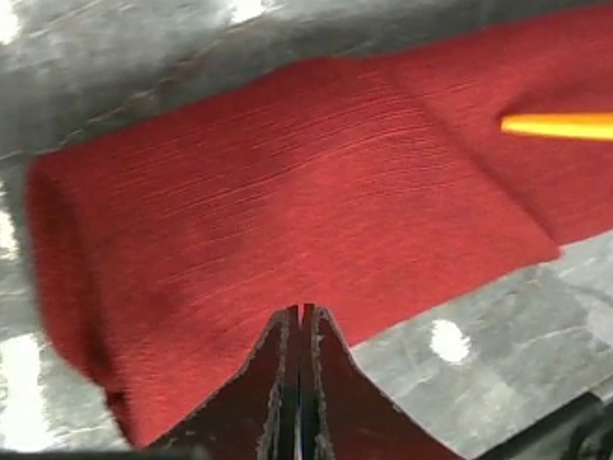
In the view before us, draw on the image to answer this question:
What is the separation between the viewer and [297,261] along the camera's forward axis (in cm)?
17.1

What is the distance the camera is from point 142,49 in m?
0.153

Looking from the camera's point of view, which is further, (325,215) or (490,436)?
(490,436)

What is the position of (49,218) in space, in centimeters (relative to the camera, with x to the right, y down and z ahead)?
(-5.2, -0.2, 14.7)

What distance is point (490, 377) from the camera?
1.136ft

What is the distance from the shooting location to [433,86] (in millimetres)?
180

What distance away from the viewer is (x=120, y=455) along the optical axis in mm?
35

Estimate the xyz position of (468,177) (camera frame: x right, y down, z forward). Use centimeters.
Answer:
(4.3, -1.4, 19.3)

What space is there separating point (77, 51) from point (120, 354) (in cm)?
6.2

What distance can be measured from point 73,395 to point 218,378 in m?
0.044

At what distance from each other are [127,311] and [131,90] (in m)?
0.047

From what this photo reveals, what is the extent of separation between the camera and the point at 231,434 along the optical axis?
0.282ft

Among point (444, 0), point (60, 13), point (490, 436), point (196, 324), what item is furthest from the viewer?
point (490, 436)

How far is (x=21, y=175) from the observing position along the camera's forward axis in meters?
0.150

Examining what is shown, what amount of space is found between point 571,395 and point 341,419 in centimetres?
38.3

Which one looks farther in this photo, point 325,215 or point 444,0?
point 444,0

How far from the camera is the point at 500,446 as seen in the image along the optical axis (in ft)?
1.325

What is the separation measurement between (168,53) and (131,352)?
64 mm

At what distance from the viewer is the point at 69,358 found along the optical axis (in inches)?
6.66

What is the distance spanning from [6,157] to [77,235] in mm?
23

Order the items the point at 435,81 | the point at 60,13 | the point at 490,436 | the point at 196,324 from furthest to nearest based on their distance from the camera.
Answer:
the point at 490,436 → the point at 435,81 → the point at 196,324 → the point at 60,13

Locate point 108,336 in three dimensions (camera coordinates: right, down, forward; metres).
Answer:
(-0.040, 0.022, 0.149)
